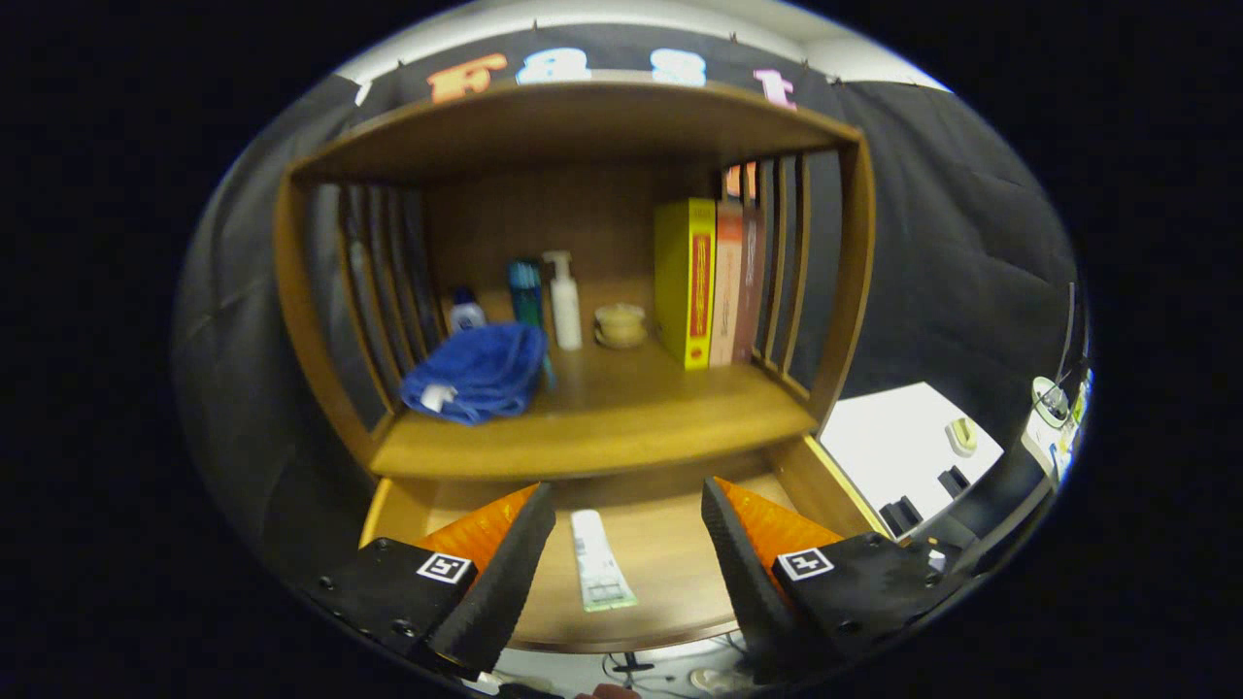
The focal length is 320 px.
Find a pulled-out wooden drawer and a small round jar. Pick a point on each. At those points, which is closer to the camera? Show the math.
Pulled-out wooden drawer: at (670, 554), depth ≈ 31.9 cm
Small round jar: at (621, 326), depth ≈ 57.1 cm
Compare the depths: 31.9 < 57.1
Closer: pulled-out wooden drawer
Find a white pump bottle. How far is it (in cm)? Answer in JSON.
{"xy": [563, 300], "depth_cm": 55.9}
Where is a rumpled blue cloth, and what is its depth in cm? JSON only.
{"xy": [476, 374], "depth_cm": 37.0}
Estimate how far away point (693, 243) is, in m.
0.413
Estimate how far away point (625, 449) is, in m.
0.326
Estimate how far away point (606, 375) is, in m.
0.487
